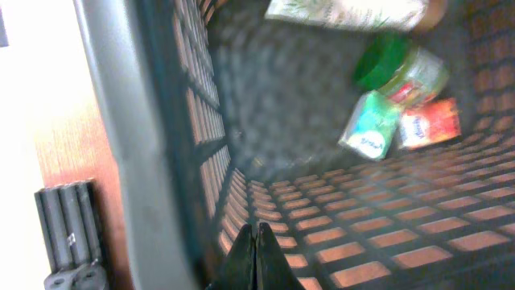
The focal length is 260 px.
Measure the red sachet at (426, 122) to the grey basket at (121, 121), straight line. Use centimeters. 36.9 centimeters
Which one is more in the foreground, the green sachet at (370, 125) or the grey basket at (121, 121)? the grey basket
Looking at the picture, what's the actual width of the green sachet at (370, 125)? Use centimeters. 5.8 centimeters
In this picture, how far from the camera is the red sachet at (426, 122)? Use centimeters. 34.0 centimeters
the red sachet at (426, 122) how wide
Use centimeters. 5.2 centimeters
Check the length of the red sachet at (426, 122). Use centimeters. 8.5 centimeters
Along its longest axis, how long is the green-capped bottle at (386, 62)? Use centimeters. 10.0 centimeters
